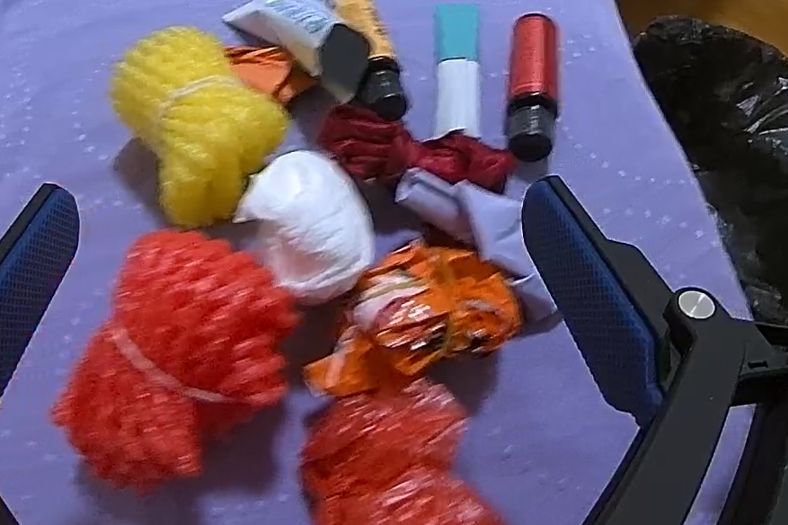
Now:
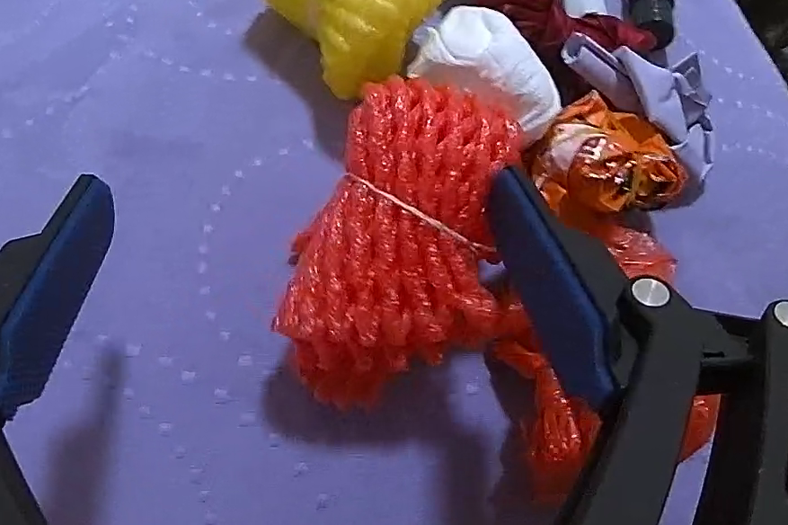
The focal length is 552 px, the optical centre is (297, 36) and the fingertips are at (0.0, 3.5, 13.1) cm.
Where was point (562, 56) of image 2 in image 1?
[396, 192]
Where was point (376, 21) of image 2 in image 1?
[196, 168]
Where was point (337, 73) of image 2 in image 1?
[172, 209]
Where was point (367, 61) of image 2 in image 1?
[195, 203]
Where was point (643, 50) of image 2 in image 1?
[500, 176]
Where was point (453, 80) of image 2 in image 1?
[257, 231]
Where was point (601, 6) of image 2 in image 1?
[473, 119]
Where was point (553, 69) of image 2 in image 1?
[378, 211]
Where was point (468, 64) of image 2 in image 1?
[270, 218]
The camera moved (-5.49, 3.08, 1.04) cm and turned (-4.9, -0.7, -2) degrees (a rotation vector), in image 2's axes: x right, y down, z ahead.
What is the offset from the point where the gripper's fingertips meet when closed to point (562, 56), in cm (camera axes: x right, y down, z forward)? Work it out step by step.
In image 1: (396, 192)
Lens distortion: too large to triangulate
Estimated depth ≈ 17.8 cm
Right of the camera ≈ 9.3 cm
Down from the camera ≈ 0.7 cm
From the fingertips = (right, down, depth) - fingertips = (9.3, 0.7, 17.8) - (0.0, 3.5, 13.1) = (9.3, -2.8, 4.7) cm
Between the fingers? no
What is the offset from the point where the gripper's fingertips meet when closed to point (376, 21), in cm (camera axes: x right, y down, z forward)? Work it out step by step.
In image 1: (196, 168)
Lens distortion: small
Corrected for the turn = (196, 168) rotated by (4.9, 0.7, 2) degrees = (201, 115)
Parallax in x = 201 - 376 = -175 px
Pixels from centre = 201 - 297 = -96 px
Depth = (focal length · move right - pixels from centre · move ahead) / parallax = (552 · (-5.49) - (-96) · 1.04) / (-175) = (-3030.48 - (-99.84)) / (-175) = -2930.64 / (-175) = 16.7 cm
Right of the camera = (x - centre x) · depth / focal length = (376 - 297) · 16.7 / 552 = 2.4 cm
Down from the camera = (y - centre y) · depth / focal length = (21 - 36) · 16.7 / 552 = -0.5 cm
From the fingertips = (right, down, depth) - fingertips = (2.4, -0.5, 16.7) - (0.0, 3.5, 13.1) = (2.4, -4.0, 3.6) cm
Between the fingers? no
